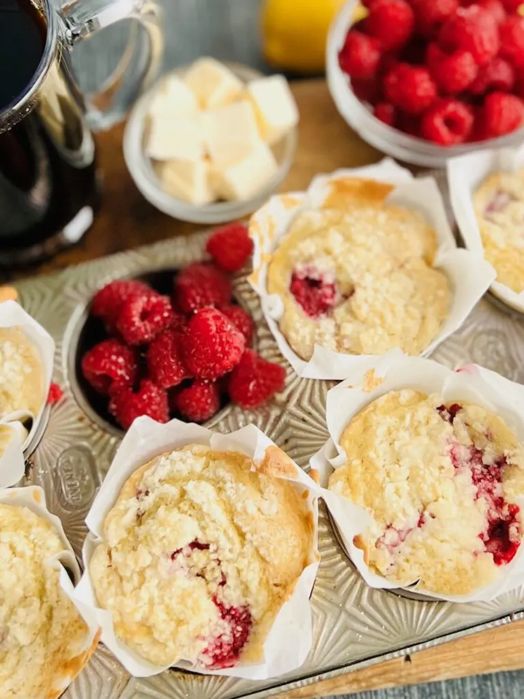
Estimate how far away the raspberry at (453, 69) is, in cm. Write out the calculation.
Opposite edges: (428, 68), (478, 68)
Actual size ≈ 2.0 cm
Apparent size = 478 - 428 = 50 px
Focal length ≈ 940 px
Depth = focal length × actual size / apparent size = 940 × 2.0 / 50 = 37.6 cm
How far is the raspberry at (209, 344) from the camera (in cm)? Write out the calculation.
Opposite edges: (212, 307), (212, 380)
Actual size ≈ 2.6 cm
Apparent size = 380 - 307 = 73 px
Depth = focal length × actual size / apparent size = 940 × 2.6 / 73 = 33.5 cm
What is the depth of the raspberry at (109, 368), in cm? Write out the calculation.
Opposite edges: (111, 338), (110, 397)
Actual size ≈ 2.2 cm
Apparent size = √((111 - 110)² + (397 - 338)²) = 59 px
Depth = focal length × actual size / apparent size = 940 × 2.2 / 59 = 35.1 cm
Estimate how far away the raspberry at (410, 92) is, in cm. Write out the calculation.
Opposite edges: (383, 90), (437, 90)
Actual size ≈ 2.2 cm
Apparent size = 437 - 383 = 54 px
Depth = focal length × actual size / apparent size = 940 × 2.2 / 54 = 38.3 cm
